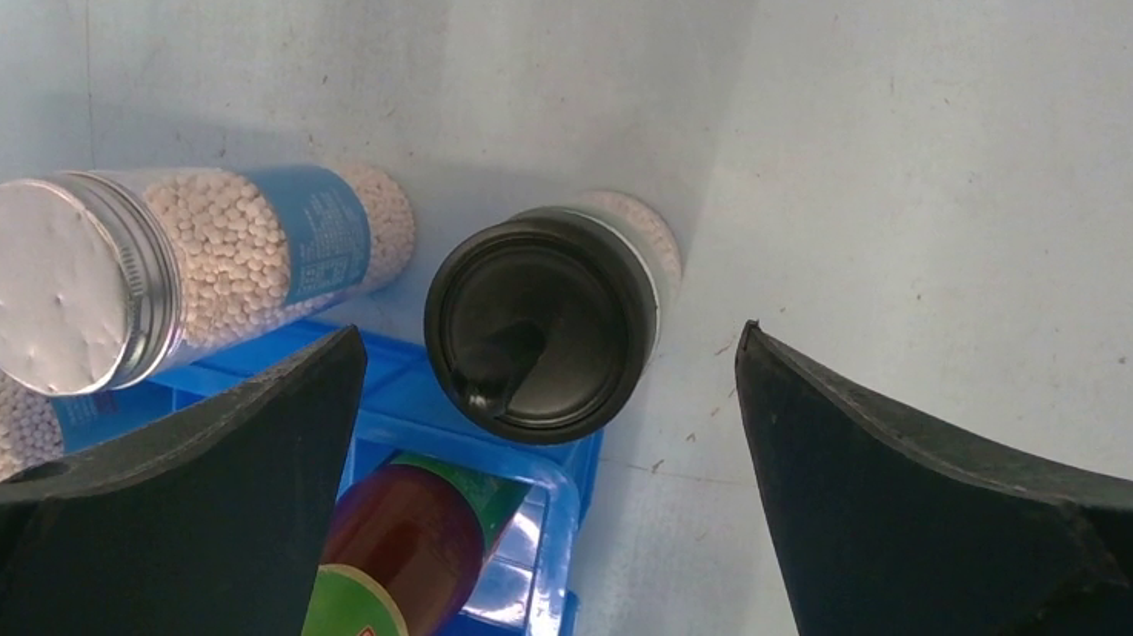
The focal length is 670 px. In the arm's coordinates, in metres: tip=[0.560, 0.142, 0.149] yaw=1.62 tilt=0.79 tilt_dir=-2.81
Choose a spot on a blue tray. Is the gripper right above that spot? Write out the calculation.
Blue tray: pixel (411, 421)
Where the gripper would land: (569, 323)
Gap right in the picture ≈ -0.061 m
Gap up in the picture ≈ -0.044 m
Picture right, in the arm's axes = (cos(yaw), sin(yaw)) = (cos(1.62), sin(1.62)) = (-0.049, 0.999)
Picture up, in the arm's axes = (-sin(yaw), cos(yaw)) = (-0.999, -0.049)
Move = gap right × picture right + gap up × picture up = -0.061 × (-0.049, 0.999) + (-0.044) × (-0.999, -0.049) = (0.047, -0.059) m
Goal = tip + move = (0.560, 0.142) + (0.047, -0.059) = (0.607, 0.083) m
Length of the move = √(0.047² + (-0.059)²) = 0.075 m
Lined up (within 0.02 m)? 0.075 ≥ 0.02, so no
